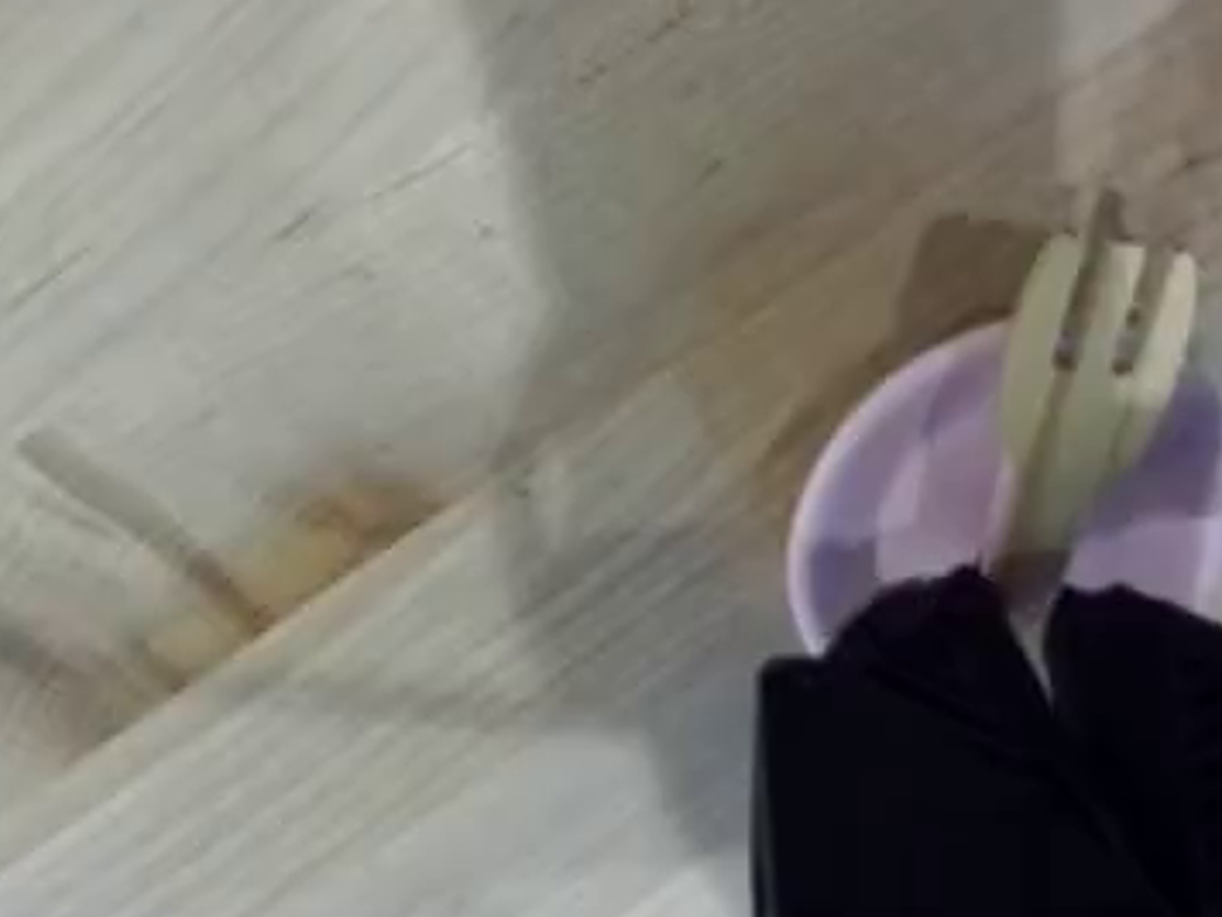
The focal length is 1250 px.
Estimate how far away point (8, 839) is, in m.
0.214
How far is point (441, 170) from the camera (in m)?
0.177
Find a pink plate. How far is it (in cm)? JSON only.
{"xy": [904, 492], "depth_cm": 20.9}
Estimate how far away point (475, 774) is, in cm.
22.7
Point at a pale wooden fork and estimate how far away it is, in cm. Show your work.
Location: (1103, 321)
Opposite edges: (1028, 561), (1129, 243)
Span in the image = sqrt((1129 - 1028)^2 + (561 - 243)^2) = 334 px
Physical span: about 5.2 cm
Distance = focal length * physical span / span in the image = 1250 * 5.2 / 334 = 19.5 cm
